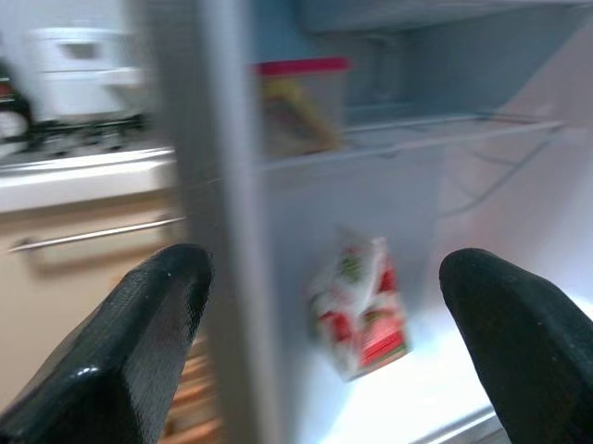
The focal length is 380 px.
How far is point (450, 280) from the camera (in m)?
0.099
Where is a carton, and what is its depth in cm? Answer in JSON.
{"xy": [360, 311], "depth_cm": 32.0}
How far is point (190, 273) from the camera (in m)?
0.085
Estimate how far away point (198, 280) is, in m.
0.091
